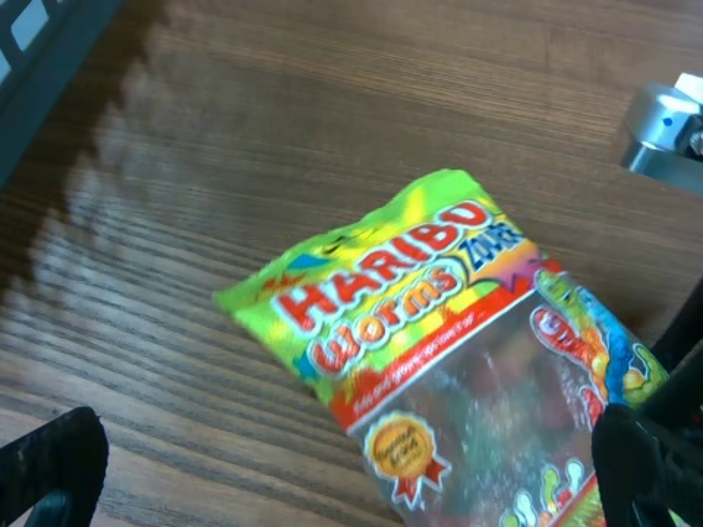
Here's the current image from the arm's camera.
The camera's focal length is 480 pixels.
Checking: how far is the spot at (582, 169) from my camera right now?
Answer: About 269 mm.
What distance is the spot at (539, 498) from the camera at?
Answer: That's 177 mm.
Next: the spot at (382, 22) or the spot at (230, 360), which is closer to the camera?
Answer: The spot at (230, 360).
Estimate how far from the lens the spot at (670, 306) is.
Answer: Close to 232 mm.
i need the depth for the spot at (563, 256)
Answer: Looks like 240 mm.
